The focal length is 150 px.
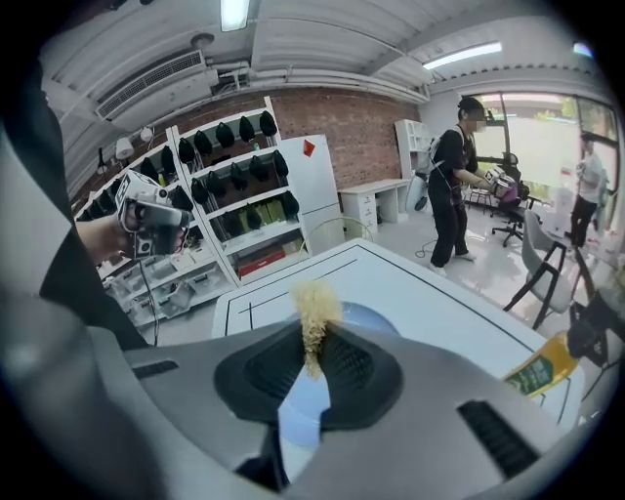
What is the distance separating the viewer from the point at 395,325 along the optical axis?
0.25 m

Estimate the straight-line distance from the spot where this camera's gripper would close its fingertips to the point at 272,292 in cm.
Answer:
35.2

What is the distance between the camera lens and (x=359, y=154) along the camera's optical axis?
2.29 metres

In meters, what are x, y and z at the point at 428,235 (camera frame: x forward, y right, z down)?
(1.813, 1.681, -0.159)

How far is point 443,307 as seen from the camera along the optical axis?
23.8 cm

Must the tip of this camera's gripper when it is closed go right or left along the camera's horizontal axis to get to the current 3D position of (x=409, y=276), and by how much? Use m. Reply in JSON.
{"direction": "right", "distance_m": 0.264}

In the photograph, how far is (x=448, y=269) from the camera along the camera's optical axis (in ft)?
4.05

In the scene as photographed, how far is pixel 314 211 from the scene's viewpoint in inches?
67.99

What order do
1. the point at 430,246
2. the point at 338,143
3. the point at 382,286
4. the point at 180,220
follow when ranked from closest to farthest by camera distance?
the point at 180,220 → the point at 382,286 → the point at 430,246 → the point at 338,143

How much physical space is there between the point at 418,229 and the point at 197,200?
2884mm

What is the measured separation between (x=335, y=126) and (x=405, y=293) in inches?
103.29

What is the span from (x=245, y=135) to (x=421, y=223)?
9.106ft

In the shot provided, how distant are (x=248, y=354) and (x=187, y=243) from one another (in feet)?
6.76

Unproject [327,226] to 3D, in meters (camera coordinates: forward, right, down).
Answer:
(1.875, 0.198, -0.267)

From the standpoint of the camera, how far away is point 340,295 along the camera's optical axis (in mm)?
360

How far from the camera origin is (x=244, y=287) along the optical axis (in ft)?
1.57

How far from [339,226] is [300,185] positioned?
763mm

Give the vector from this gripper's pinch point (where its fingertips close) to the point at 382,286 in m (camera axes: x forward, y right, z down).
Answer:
(0.240, 0.185, 0.048)

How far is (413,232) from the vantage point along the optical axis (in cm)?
199.1

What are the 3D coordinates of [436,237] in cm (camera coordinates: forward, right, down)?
(172.0, 174.7, -12.7)

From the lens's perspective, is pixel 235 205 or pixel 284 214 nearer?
pixel 235 205

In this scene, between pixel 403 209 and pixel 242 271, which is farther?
pixel 403 209

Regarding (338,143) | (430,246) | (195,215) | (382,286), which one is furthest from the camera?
(338,143)

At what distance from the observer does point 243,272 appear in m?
1.72

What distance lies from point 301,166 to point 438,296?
1.61 metres

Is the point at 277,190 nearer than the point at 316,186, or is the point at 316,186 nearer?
the point at 277,190

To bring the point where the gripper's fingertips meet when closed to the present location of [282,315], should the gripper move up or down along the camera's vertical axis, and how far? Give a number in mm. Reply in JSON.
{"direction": "down", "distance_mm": 119}
